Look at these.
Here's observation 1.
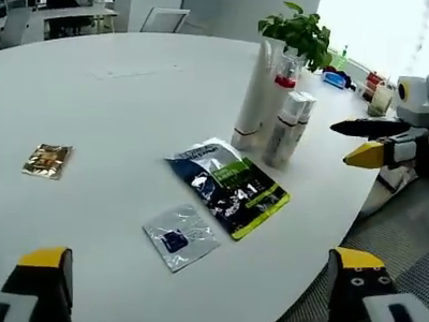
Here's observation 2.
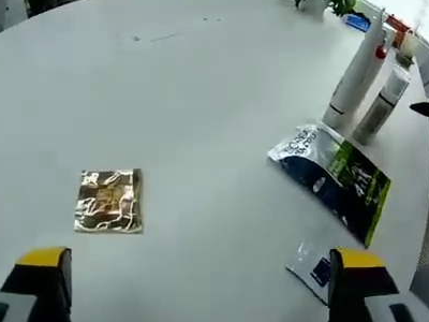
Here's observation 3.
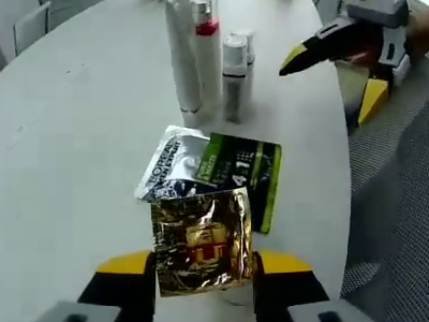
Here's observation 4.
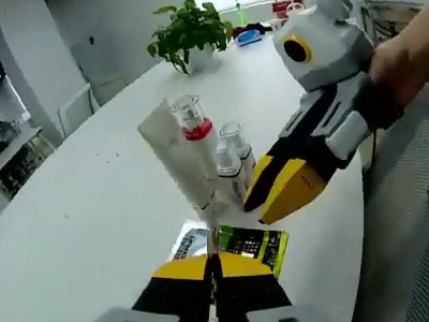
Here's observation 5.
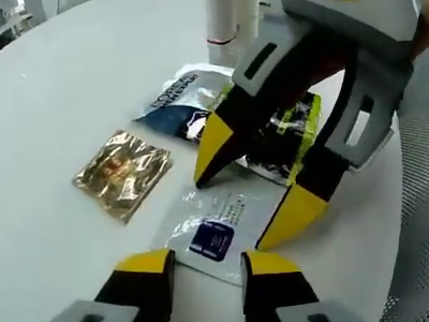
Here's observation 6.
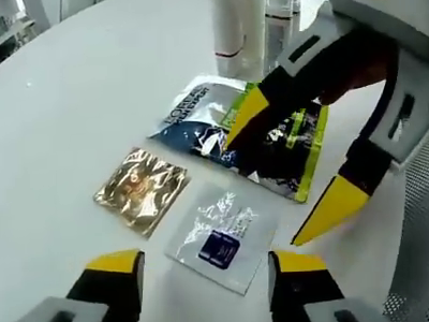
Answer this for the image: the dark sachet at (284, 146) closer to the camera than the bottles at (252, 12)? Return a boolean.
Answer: true
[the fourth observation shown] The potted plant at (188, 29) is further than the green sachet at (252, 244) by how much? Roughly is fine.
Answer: 0.53 meters
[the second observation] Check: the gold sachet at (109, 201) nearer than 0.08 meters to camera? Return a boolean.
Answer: false
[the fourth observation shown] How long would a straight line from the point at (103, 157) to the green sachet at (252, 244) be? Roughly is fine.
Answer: 0.55 meters
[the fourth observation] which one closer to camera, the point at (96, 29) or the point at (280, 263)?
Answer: the point at (280, 263)
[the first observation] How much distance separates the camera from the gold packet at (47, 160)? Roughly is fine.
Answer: 0.25 meters
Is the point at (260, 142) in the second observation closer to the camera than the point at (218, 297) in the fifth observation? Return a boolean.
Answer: false
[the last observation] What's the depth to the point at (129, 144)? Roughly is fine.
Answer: 0.21 meters
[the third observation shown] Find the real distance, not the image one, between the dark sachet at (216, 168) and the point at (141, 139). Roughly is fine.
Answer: 0.12 meters
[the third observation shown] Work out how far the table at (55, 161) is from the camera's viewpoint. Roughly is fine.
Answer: 0.29 meters
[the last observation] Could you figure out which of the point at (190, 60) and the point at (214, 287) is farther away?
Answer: the point at (190, 60)
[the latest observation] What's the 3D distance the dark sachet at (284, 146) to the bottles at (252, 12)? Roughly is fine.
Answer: 0.17 meters
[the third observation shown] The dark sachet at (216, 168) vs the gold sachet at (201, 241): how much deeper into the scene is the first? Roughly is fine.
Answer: 0.15 meters
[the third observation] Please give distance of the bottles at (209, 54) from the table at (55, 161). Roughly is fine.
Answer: 0.28 meters
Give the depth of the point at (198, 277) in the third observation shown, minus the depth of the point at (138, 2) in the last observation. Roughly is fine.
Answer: -0.50 meters
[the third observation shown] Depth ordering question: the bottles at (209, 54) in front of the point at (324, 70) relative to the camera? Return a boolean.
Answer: true
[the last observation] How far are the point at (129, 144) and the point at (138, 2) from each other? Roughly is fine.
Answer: 0.71 meters
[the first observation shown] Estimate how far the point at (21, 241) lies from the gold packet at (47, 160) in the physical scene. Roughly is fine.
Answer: 0.13 meters
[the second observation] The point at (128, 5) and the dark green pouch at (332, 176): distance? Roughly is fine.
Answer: 0.69 meters
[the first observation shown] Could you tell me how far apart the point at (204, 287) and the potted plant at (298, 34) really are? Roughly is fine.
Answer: 1.01 meters
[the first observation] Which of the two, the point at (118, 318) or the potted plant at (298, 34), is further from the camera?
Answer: the potted plant at (298, 34)
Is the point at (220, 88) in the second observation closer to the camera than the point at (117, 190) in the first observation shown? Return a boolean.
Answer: false
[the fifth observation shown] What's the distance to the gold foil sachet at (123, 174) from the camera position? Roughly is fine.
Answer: 0.16 meters
